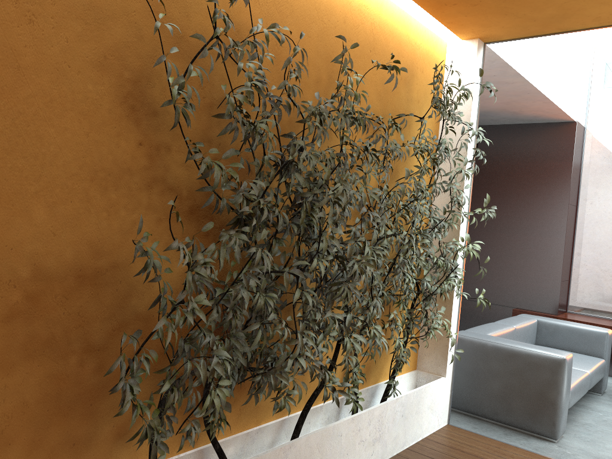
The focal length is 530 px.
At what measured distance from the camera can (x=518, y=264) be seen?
6858mm

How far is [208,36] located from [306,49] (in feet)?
2.26

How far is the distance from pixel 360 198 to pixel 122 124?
1.18 meters

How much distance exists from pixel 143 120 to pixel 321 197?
2.98 feet

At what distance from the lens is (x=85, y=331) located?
201 cm

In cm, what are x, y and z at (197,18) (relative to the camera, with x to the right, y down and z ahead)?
(-47, -91, 230)

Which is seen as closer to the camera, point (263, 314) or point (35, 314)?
point (35, 314)

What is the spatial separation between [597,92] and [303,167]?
5929 mm

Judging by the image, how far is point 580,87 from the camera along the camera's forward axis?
6542mm

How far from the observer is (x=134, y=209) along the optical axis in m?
2.13

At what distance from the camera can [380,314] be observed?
117 inches

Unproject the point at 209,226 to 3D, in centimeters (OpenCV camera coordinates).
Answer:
(-38, -1, 209)

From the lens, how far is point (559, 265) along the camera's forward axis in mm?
6548

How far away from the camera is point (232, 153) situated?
2.15 metres

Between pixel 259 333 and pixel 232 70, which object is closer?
pixel 259 333

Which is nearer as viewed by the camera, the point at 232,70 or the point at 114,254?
the point at 114,254

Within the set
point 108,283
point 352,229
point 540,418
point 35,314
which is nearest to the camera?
point 35,314

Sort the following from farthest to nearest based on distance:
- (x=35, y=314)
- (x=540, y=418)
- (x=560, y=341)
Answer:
(x=560, y=341)
(x=540, y=418)
(x=35, y=314)

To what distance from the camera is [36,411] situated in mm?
1895

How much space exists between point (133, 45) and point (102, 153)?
445 mm

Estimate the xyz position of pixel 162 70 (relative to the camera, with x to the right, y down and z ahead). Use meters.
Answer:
(-0.59, -0.65, 2.18)

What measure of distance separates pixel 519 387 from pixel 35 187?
3755mm

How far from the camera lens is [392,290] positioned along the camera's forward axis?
12.6ft
